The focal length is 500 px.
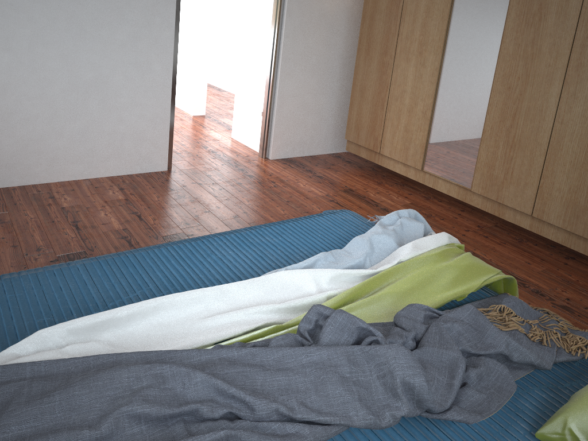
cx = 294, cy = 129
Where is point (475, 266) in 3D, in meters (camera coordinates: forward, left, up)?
(2.00, -0.72, -0.54)

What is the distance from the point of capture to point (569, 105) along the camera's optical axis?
2.87 metres

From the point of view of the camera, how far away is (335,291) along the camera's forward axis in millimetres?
1740

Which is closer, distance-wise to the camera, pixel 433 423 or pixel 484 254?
pixel 433 423

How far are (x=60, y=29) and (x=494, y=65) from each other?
9.11ft

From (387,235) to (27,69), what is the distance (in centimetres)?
239

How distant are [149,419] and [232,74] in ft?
20.9

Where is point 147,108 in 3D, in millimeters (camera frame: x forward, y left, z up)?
(3602, 1055, 153)

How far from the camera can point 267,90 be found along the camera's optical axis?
427cm

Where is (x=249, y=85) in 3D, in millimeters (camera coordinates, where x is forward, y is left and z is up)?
(4612, 410, 403)

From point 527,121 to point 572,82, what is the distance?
349 millimetres

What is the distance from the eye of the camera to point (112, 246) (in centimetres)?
261

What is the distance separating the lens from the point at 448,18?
11.5 ft

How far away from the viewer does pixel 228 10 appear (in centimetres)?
725

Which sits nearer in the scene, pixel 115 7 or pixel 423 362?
pixel 423 362

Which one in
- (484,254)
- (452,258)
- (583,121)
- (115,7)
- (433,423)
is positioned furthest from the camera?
(115,7)

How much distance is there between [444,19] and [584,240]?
5.48 feet

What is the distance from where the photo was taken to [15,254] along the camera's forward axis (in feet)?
7.99

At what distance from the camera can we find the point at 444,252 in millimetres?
2067

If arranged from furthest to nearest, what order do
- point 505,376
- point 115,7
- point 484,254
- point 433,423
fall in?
point 115,7 > point 484,254 > point 505,376 > point 433,423

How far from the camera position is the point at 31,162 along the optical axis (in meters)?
3.24

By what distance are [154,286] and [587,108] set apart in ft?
8.06
